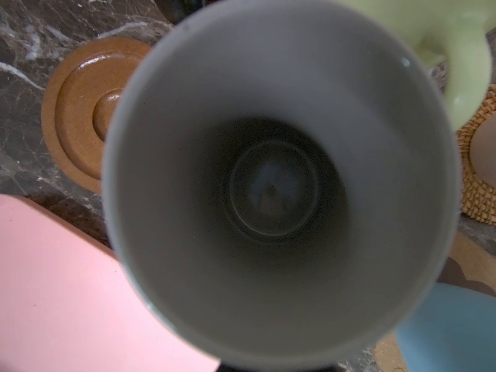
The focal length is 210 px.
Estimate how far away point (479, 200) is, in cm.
16.7
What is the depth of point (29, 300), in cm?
16.0
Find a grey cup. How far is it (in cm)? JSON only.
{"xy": [250, 306], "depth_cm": 6.2}
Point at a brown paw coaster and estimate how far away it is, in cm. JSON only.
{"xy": [91, 75], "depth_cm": 15.5}
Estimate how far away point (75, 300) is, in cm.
16.1
